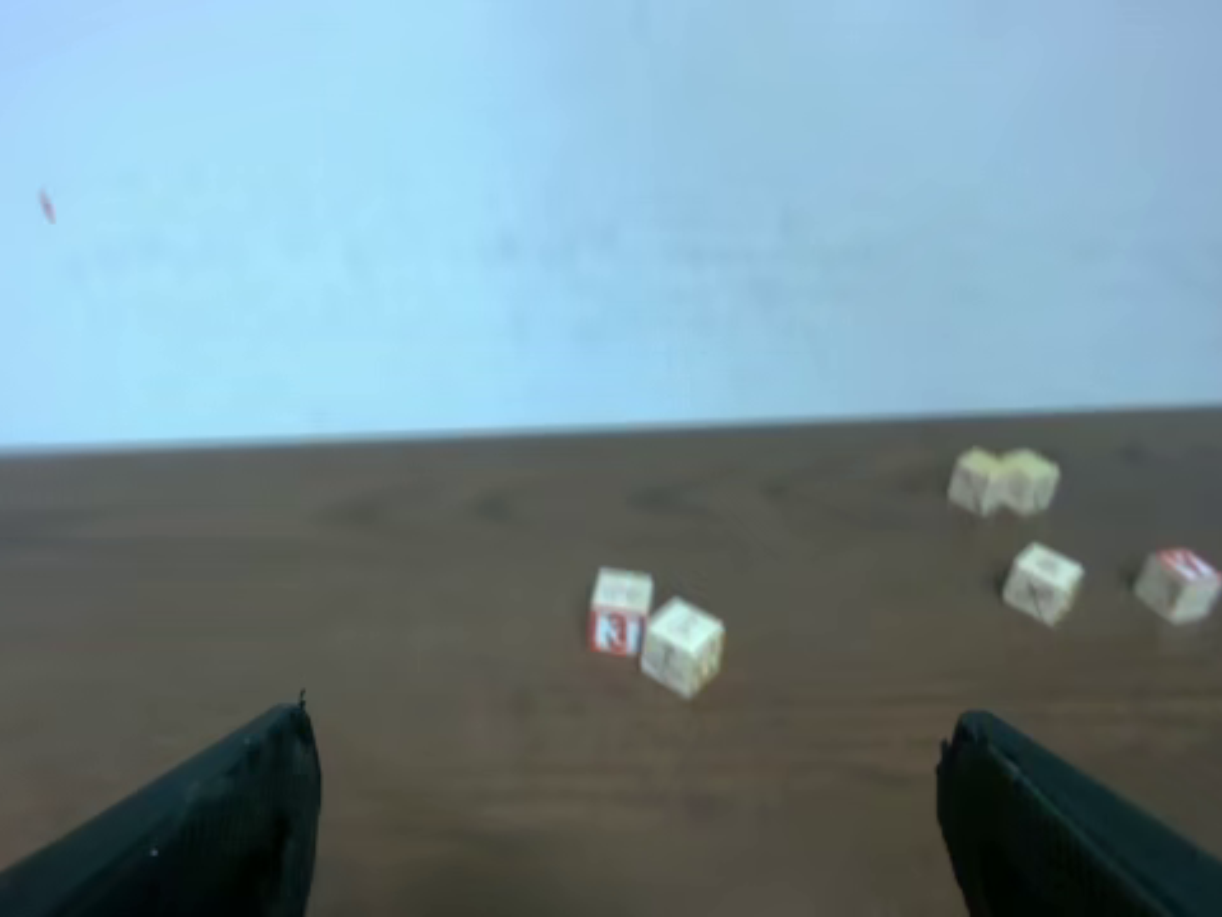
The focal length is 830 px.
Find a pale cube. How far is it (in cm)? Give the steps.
Pixel: (1177, 584)
Edge pixels: (1147, 564), (1210, 606)
Size in pixels = sqrt((1210 - 1147)^2 + (606 - 564)^2) = 76 px
Real size: about 4.3 cm
Depth = focal length * real size / size in pixels = 830 * 4.3 / 76 = 47.0 cm
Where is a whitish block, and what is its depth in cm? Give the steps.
Pixel: (686, 632)
Edge pixels: (646, 626), (719, 669)
Size in pixels = sqrt((719 - 646)^2 + (669 - 626)^2) = 85 px
Real size: about 4.5 cm
Depth = focal length * real size / size in pixels = 830 * 4.5 / 85 = 43.9 cm
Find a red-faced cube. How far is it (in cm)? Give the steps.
Pixel: (622, 594)
Edge pixels: (613, 652), (626, 571)
Size in pixels = sqrt((626 - 613)^2 + (652 - 571)^2) = 82 px
Real size: about 4.3 cm
Depth = focal length * real size / size in pixels = 830 * 4.3 / 82 = 43.5 cm
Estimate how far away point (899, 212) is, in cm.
60.9
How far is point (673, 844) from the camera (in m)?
0.34
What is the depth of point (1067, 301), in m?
0.68
